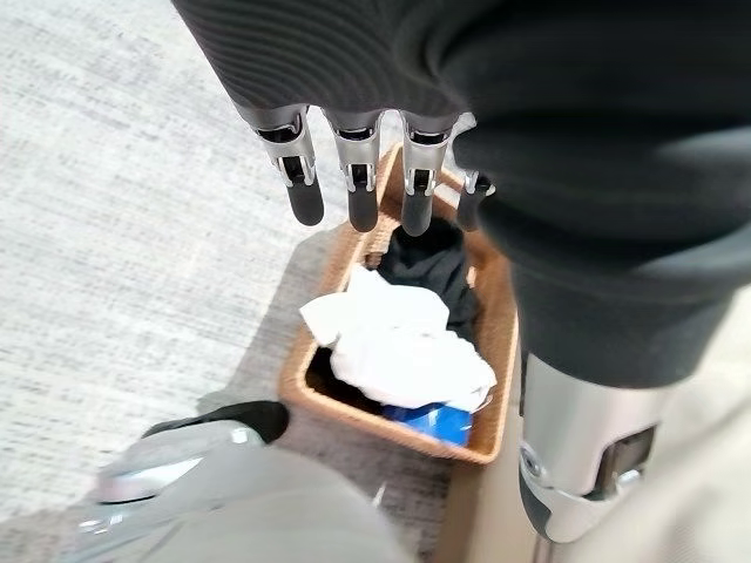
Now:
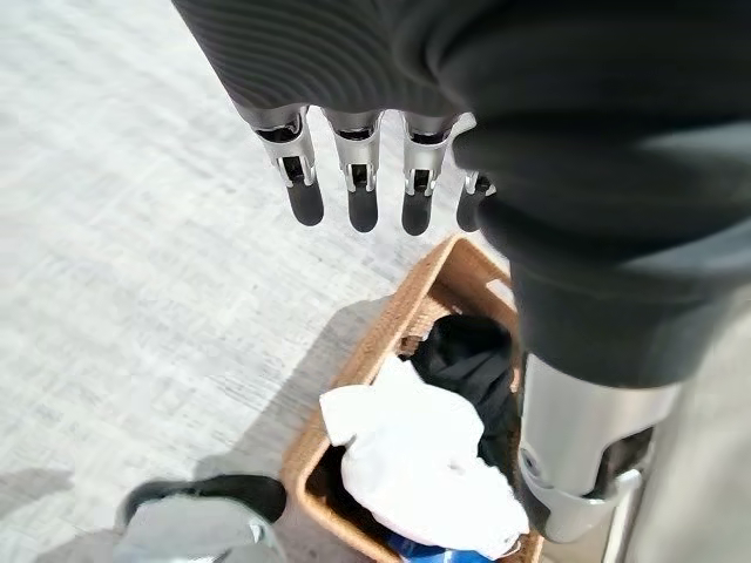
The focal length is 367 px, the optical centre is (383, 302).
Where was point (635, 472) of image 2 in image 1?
on the gripper
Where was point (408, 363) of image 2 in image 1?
[374, 271]
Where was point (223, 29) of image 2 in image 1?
on the gripper
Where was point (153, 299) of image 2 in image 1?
[106, 262]
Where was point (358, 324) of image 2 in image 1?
[320, 254]
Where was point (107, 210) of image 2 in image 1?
[28, 179]
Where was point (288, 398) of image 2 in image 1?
[269, 331]
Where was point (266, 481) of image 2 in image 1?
[266, 404]
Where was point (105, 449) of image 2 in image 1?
[104, 408]
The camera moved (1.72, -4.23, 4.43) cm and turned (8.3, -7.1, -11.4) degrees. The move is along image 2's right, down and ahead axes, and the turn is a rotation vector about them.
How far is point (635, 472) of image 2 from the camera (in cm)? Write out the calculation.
In image 1: it moves with the camera, so can't triangulate
Depth by eye ≈ 7.7 cm
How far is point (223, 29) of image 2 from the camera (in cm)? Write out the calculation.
In image 1: it moves with the camera, so can't triangulate
Depth by eye ≈ 7.2 cm
